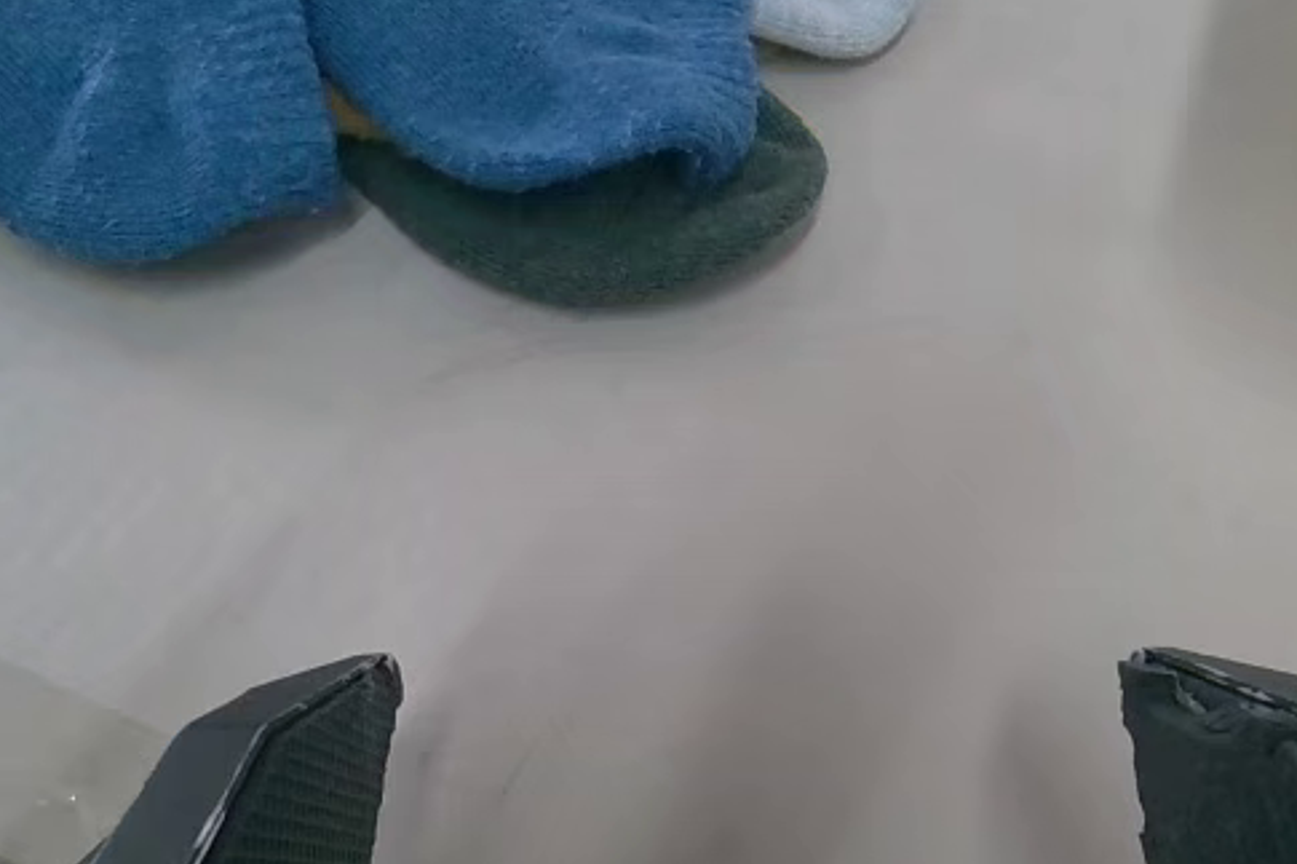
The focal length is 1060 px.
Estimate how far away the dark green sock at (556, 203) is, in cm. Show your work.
Physical size ≈ 7.2 cm
Endpoints: (374, 207), (818, 199)
Size in the image = √((818 − 374)² + (207 − 199)²) = 444 px
Distance = focal length × physical size ÷ size in the image = 1060 × 7.2 ÷ 444 = 17.2 cm
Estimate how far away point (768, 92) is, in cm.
19.0
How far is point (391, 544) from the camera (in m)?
0.14
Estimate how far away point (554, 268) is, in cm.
16.2
